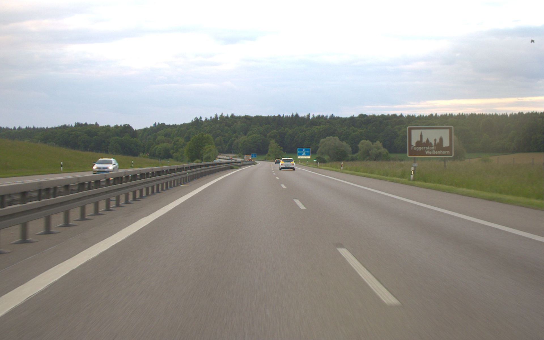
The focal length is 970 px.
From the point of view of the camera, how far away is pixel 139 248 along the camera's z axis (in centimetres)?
1579

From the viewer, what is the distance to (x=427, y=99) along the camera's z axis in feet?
209

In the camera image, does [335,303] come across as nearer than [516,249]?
Yes

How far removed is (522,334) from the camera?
8.42 metres

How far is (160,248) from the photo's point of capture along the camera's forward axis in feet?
51.5

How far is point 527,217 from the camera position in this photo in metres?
24.9

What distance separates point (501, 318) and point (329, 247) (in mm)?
7041

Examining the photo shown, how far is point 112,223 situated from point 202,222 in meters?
2.10

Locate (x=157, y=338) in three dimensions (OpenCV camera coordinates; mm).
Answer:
(-935, 1411, 8028)

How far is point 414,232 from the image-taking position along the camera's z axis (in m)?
19.3

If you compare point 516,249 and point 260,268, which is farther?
point 516,249

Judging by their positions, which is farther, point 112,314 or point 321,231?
point 321,231

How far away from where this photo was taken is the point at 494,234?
19.3 meters

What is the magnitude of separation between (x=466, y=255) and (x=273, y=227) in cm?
628

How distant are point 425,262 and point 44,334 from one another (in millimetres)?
7129

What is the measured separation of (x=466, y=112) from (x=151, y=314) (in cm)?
5604

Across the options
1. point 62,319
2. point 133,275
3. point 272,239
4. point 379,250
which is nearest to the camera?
point 62,319

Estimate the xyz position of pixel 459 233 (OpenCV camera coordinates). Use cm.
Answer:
(378, 133, 1941)

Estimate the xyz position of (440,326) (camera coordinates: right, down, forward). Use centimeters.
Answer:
(155, 145, 882)

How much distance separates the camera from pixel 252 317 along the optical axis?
29.9ft

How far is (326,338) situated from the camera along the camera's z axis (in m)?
8.18

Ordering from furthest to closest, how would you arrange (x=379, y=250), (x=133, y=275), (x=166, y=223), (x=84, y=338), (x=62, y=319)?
(x=166, y=223) > (x=379, y=250) > (x=133, y=275) > (x=62, y=319) > (x=84, y=338)

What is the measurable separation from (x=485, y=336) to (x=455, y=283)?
357 centimetres
